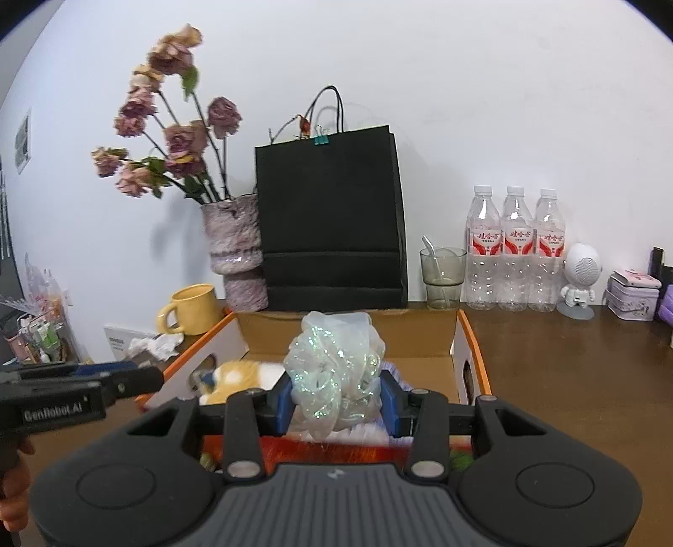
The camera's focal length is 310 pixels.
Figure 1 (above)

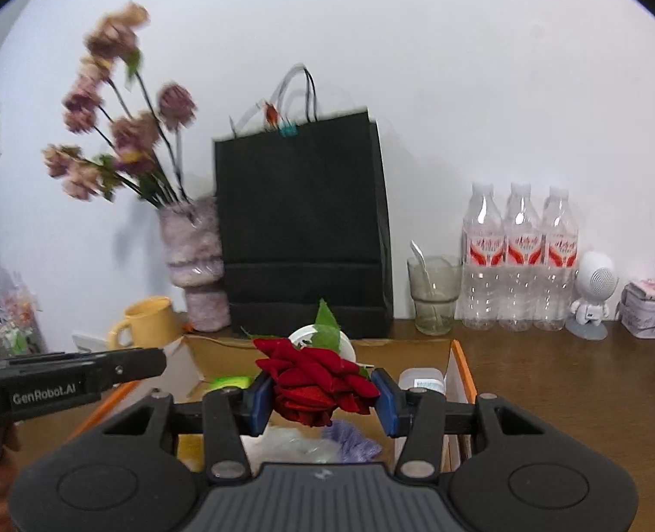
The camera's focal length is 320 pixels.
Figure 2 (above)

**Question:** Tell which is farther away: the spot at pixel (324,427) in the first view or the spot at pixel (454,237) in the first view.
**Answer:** That would be the spot at pixel (454,237) in the first view.

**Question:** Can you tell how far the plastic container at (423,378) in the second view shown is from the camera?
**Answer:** 25.5 cm.

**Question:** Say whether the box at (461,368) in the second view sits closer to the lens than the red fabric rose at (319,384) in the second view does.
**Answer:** No.

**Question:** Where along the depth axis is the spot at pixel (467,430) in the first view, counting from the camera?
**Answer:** 8.7 cm or so.

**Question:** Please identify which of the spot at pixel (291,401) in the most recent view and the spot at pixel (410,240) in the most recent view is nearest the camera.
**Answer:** Closer: the spot at pixel (291,401) in the most recent view

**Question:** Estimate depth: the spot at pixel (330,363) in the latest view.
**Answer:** The depth is 11.6 cm.

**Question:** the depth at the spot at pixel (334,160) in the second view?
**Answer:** The camera is 40.1 cm from the spot at pixel (334,160) in the second view.

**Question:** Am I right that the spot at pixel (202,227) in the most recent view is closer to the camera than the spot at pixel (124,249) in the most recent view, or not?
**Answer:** Yes.

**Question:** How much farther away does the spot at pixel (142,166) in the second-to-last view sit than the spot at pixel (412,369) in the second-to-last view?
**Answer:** Just about 7.1 cm.

